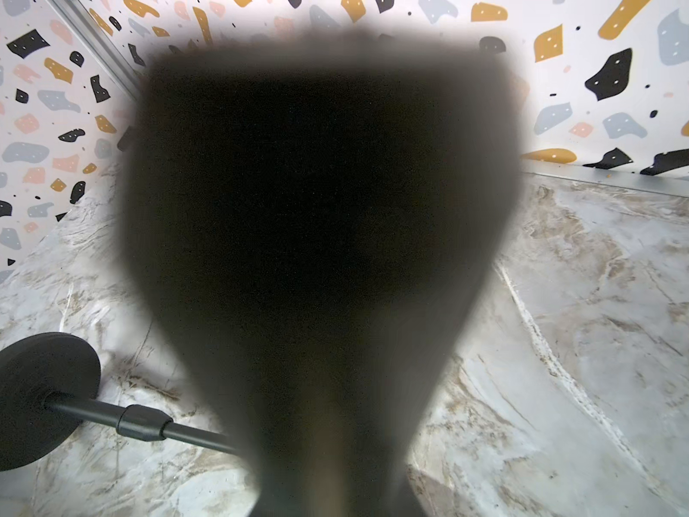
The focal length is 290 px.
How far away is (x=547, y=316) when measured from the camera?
26.6 cm

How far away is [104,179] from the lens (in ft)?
1.78

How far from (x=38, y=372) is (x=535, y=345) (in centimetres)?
45.6

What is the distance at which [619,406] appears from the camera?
226 mm

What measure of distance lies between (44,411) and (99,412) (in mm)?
65

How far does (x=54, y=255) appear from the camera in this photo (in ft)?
1.54

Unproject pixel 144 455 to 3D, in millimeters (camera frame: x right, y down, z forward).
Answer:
(-202, 185, 288)

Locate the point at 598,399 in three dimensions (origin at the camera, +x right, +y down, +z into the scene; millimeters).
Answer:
(197, 102, 231)

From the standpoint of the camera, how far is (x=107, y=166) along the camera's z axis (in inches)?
24.07

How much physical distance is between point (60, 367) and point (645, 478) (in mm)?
499

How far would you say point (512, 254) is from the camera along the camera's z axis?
0.30 metres

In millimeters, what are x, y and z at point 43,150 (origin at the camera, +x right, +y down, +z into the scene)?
(-557, -187, 519)

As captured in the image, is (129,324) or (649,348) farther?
(129,324)

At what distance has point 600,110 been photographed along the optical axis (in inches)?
11.84

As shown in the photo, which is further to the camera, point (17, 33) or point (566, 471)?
point (17, 33)

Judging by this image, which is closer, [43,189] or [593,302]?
[593,302]

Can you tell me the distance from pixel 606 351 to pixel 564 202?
14.6 cm

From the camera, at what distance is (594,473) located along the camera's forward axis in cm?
21.3

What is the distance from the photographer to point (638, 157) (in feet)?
1.05

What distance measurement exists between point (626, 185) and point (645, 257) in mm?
87

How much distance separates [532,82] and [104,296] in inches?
23.17

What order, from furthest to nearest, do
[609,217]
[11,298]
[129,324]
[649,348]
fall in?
[11,298] → [129,324] → [609,217] → [649,348]

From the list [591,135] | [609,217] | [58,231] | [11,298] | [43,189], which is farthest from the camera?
[43,189]
